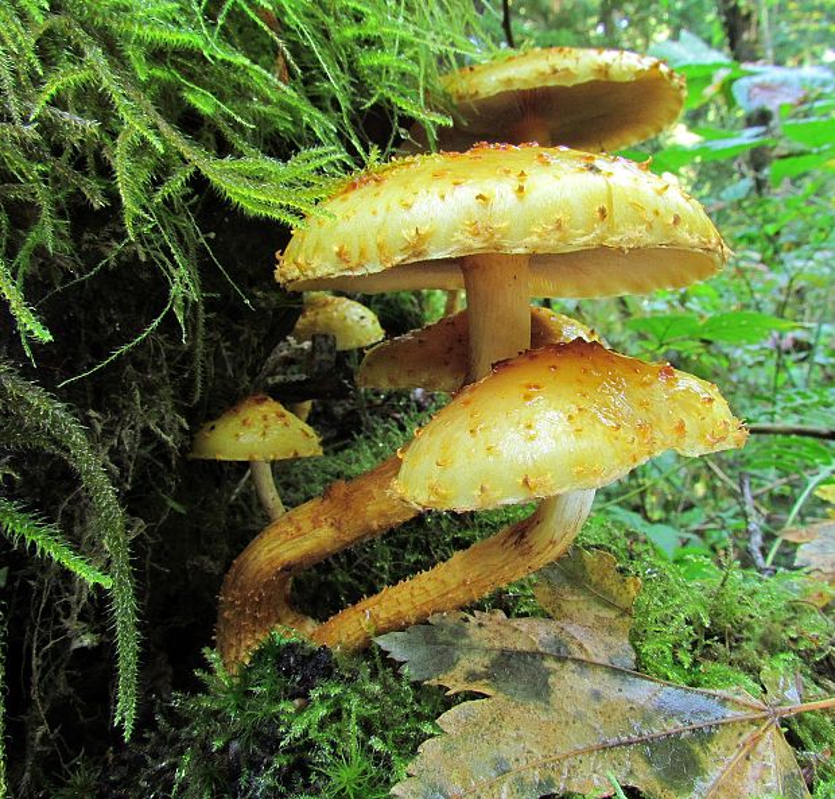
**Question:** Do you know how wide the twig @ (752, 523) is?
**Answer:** Just about 0.005 metres.

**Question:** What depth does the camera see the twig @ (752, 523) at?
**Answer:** Its depth is about 0.293 metres.

